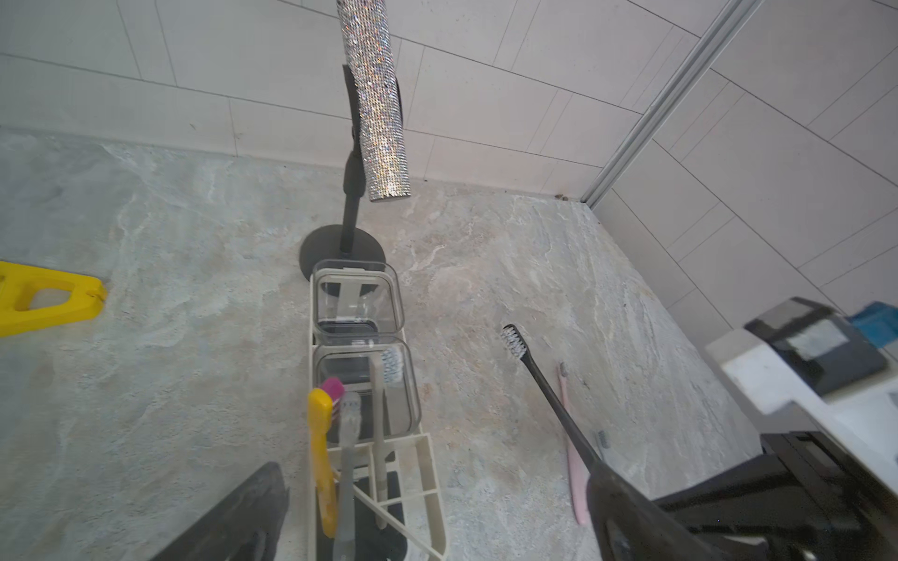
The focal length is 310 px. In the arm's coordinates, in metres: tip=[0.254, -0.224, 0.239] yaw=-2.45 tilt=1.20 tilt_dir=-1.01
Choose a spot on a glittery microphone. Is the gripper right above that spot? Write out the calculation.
Glittery microphone: at (391, 176)
Going straight down, the gripper lands at: (345, 543)
Offset right in the image ≈ -0.024 m, ignoring height (the point only appears right of the landing spot because of the viewpoint)
Offset up in the image ≈ 0.220 m
Image right, in the arm's axes = (cos(yaw), sin(yaw)) = (cos(-2.45), sin(-2.45)) = (-0.770, -0.638)
Image up, in the arm's axes = (-sin(yaw), cos(yaw)) = (0.638, -0.770)
Move = offset right · image right + offset up · image up = -0.024 · (-0.770, -0.638) + 0.220 · (0.638, -0.770) = (0.159, -0.154) m
New position = tip + move = (0.254, -0.224) + (0.159, -0.154) = (0.413, -0.378) m
Distance to move = √(0.159² + (-0.154)²) = 0.221 m
Lined up (within 0.02 m)? 0.221 ≥ 0.02, so no
